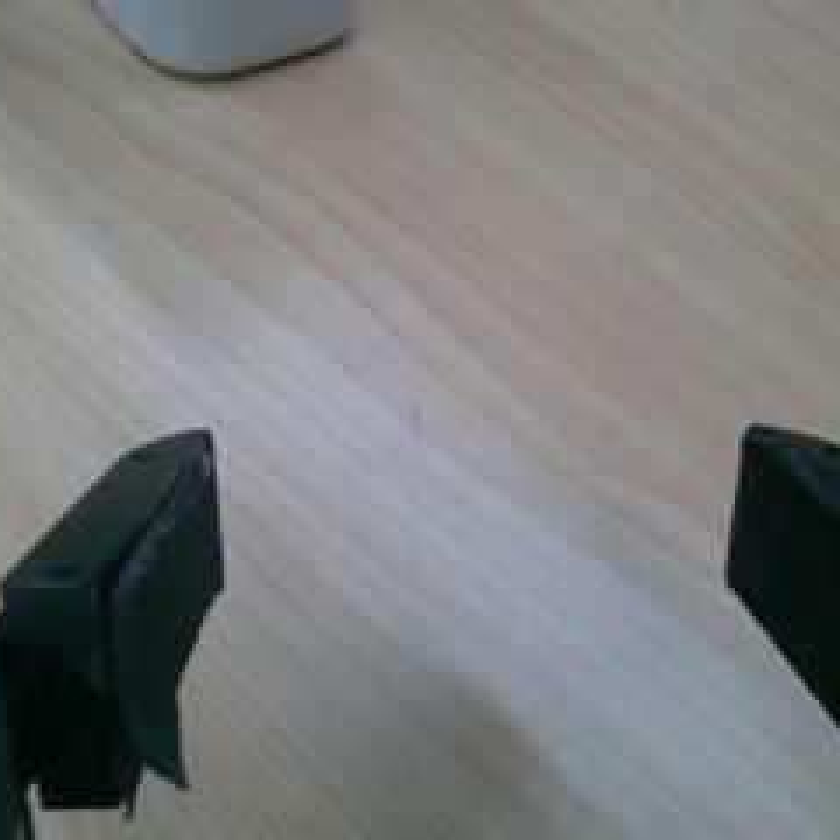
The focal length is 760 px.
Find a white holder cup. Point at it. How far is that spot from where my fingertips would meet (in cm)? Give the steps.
Where the fingertips would meet: at (471, 478), depth ≈ 11.2 cm
White holder cup: at (194, 47), depth ≈ 19.4 cm
Ahead = object depth − fingertip depth = 19.4 − 11.2 = 8.2 cm
Right of the fingertips ≈ -6.4 cm
Down from the fingertips ≈ -10.4 cm
Total distance = √(ahead² + right² + down²) = √(8.2² + (-6.4)² + (-10.4)²) = 14.7 cm
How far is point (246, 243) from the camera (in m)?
0.181
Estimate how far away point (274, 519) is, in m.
0.148
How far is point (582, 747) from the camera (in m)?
0.136
